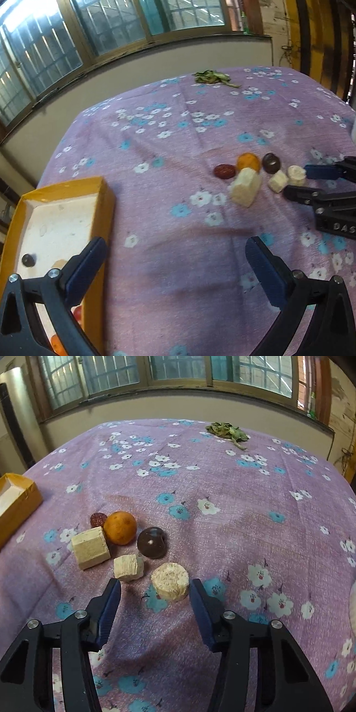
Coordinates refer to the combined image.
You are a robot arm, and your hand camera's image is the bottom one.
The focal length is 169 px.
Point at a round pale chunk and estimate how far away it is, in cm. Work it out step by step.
Pixel: (170, 584)
Endpoints: (162, 564), (181, 600)
Size in pixels = √((181 − 162)² + (600 − 564)²) = 41 px
Actual size ≈ 3.1 cm
Distance from the camera = focal length × actual size ÷ size in pixels = 169 × 3.1 ÷ 41 = 12.8 cm
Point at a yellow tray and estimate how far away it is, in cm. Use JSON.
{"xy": [25, 500], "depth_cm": 21.2}
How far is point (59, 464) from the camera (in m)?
0.344
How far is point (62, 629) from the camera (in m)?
0.062
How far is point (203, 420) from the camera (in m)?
0.874
